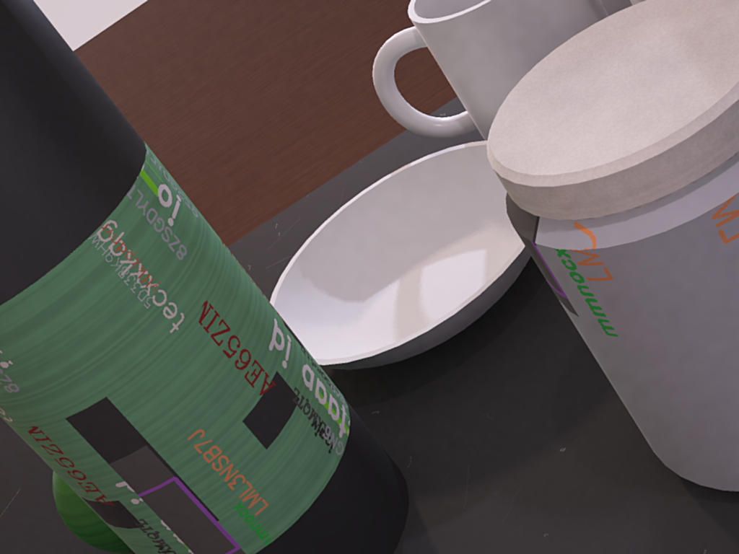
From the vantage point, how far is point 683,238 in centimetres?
29.3

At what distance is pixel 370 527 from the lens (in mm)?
407

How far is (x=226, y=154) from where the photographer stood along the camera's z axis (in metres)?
3.096

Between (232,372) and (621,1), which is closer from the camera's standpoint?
(232,372)

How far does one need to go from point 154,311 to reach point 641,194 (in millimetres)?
143

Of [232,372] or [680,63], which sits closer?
[680,63]

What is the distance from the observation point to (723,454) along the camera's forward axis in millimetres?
337

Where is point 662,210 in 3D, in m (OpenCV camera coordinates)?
(0.070, -0.016, 0.292)

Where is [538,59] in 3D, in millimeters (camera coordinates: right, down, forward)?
(71, -92, 519)

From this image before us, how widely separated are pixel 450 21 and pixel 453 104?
14.5cm

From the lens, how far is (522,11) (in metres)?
0.508

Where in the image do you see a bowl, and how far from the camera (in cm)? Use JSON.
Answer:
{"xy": [403, 263], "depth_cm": 55.0}

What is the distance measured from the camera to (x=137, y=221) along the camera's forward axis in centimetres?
34.8

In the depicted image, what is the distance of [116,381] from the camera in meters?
0.350

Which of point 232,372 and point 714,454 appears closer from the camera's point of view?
point 714,454

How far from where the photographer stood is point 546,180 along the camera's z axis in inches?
11.82

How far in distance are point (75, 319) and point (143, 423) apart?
0.129 feet

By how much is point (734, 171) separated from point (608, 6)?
330mm
